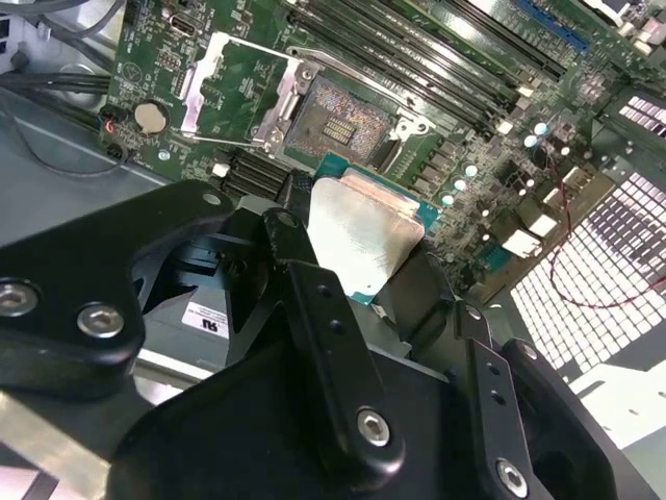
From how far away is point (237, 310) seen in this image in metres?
0.105

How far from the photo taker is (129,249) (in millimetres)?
75

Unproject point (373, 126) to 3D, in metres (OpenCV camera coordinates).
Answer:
(0.027, -0.079, 0.269)

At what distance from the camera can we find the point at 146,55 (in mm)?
251

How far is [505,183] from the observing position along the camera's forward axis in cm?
28.9

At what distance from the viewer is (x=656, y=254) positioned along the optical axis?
8.42 inches

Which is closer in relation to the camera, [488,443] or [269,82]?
[488,443]

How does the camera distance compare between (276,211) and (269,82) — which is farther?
(269,82)

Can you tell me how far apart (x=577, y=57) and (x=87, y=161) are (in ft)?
1.037

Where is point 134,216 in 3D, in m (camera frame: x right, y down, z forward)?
(-0.040, -0.006, 0.083)

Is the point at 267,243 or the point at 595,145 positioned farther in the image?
the point at 595,145

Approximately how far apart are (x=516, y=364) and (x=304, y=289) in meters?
0.064

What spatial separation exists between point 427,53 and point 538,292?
172 millimetres

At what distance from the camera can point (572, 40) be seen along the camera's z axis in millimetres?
232

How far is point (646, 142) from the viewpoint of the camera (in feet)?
0.759

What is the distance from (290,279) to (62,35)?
27.5 cm

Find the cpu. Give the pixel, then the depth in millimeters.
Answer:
(364, 234), 145 millimeters

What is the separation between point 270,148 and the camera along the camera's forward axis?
0.279 meters
